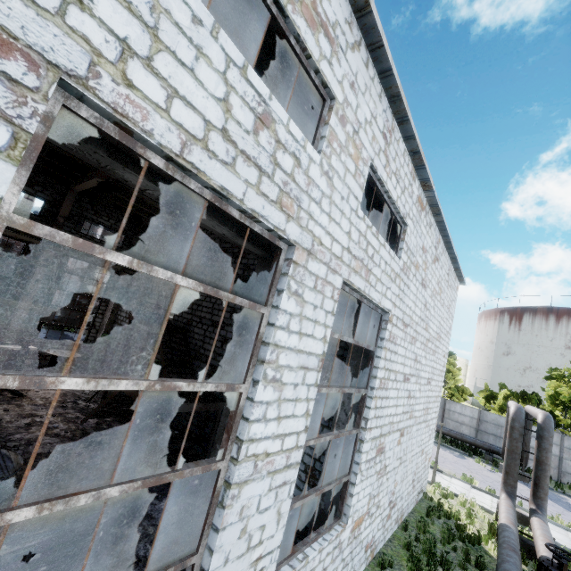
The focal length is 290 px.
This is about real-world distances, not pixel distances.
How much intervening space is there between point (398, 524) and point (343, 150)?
42.3ft

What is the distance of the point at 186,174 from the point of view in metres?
2.86

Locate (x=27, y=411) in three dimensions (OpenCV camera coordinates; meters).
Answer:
(-9.76, 4.77, 10.79)

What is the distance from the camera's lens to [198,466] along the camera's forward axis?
337cm

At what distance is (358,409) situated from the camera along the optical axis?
723 centimetres

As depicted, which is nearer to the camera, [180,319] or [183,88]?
[183,88]

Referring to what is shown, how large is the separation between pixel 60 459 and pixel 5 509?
8720mm

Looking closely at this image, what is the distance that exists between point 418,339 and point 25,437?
1343 centimetres

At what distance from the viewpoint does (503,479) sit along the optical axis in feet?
43.5

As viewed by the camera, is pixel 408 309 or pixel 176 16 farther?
pixel 408 309

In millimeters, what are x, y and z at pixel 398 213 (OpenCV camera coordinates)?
(2968, -1889, 7508)

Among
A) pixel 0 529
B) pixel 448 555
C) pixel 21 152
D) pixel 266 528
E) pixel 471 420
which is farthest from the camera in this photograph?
pixel 471 420

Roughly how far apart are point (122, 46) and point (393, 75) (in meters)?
5.26

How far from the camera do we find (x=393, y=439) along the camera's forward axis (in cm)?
902

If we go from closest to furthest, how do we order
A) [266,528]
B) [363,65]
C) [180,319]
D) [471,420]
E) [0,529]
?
[266,528] → [363,65] → [0,529] → [180,319] → [471,420]

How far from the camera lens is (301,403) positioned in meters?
4.66

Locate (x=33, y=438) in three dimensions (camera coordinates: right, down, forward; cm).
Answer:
(-806, 489, 913)

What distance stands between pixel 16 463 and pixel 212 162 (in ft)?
28.6

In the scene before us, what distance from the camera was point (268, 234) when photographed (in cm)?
388

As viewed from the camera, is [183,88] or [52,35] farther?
[183,88]

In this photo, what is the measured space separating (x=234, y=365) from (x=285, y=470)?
7.16 metres

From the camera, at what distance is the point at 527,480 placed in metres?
20.6

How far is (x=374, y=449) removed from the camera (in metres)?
7.66
